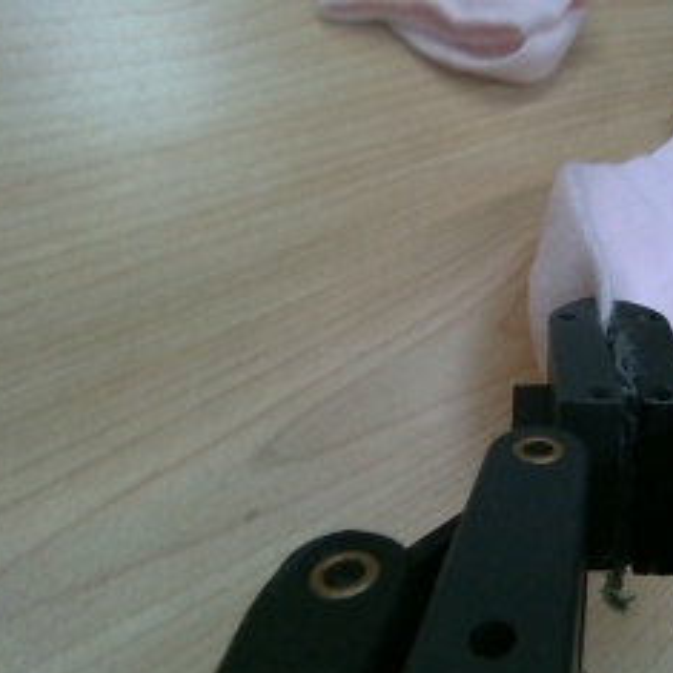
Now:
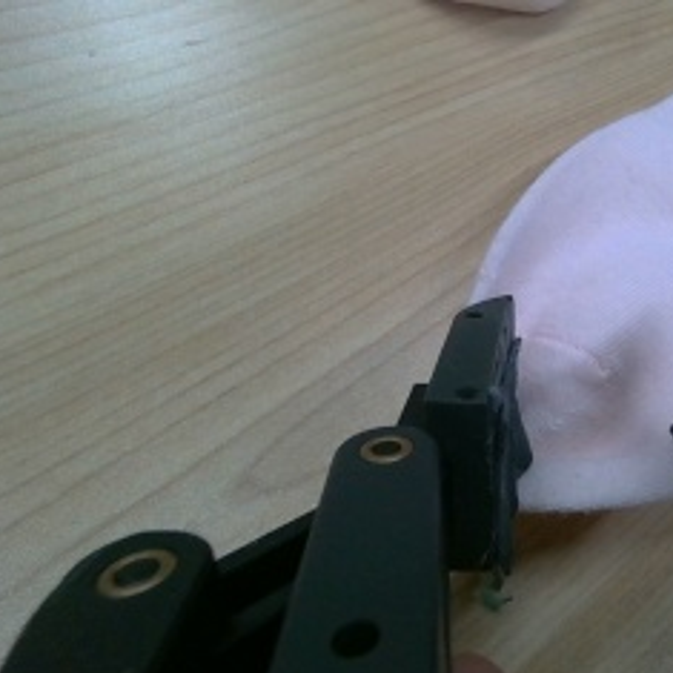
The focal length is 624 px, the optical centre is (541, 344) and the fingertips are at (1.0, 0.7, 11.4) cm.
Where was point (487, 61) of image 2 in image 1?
[480, 120]
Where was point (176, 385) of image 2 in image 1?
[210, 369]
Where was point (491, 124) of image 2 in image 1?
[481, 174]
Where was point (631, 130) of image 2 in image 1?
[600, 184]
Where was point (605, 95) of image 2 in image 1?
[578, 157]
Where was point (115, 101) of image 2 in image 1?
[162, 130]
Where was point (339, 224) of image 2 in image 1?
[350, 248]
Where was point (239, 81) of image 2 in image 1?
[268, 121]
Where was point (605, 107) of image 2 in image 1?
[579, 165]
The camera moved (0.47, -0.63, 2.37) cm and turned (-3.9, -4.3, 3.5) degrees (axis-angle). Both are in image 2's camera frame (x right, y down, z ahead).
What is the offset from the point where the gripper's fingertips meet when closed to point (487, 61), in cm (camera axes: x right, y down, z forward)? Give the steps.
Same point in image 1: (480, 120)
Lens distortion: small
Corrected for the turn = (480, 120) rotated by (3.9, 4.3, -3.5) degrees = (511, 75)
Disparity in x = 511 − 487 = 24 px
Pixels from centre = 511 − 541 = -30 px
Depth = (focal length × move right − pixels from centre × move ahead) / disparity = (624 × 0.47 − (-30) × 2.37) / 24 = (293.28 − (-71.1)) / 24 = 364.38 / 24 = 15.2 cm
Right of the camera = (x − centre x) × depth / focal length = (487 − 541) × 15.2 / 624 = -1.3 cm
Down from the camera = (y − centre y) × depth / focal length = (61 − 344) × 15.2 / 624 = -6.9 cm
From the fingertips = (right, down, depth) − fingertips = (-1.3, -6.9, 15.2) − (1.0, 0.7, 11.4) = (-2.3, -7.6, 3.8) cm
Between the fingers? no
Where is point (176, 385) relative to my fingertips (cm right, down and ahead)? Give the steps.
Same point in image 1: (210, 369)
Lens distortion: small
Corrected for the turn = (210, 369) rotated by (3.9, 4.3, -3.5) degrees = (269, 344)
Disparity in x = 269 − 176 = 93 px
Pixels from centre = 269 − 541 = -272 px
Depth = (focal length × move right − pixels from centre × move ahead) / disparity = (624 × 0.47 − (-272) × 2.37) / 93 = (293.28 − (-644.64)) / 93 = 937.92 / 93 = 10.1 cm
Right of the camera = (x − centre x) × depth / focal length = (176 − 541) × 10.1 / 624 = -5.9 cm
Down from the camera = (y − centre y) × depth / focal length = (385 − 344) × 10.1 / 624 = 0.7 cm
From the fingertips = (right, down, depth) − fingertips = (-5.9, 0.7, 10.1) − (1.0, 0.7, 11.4) = (-6.9, 0.0, -1.3) cm
Between the fingers? no
